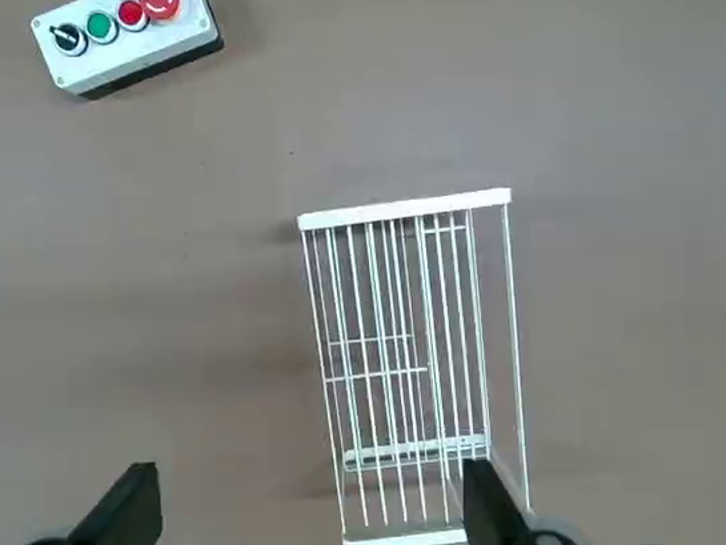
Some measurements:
Can you see the rack? True or false?
Answer: true
What's the spatial distance between the surface at (x=281, y=64) and the surface at (x=131, y=396) (cm)?
Answer: About 43.3 centimetres, straight-line.
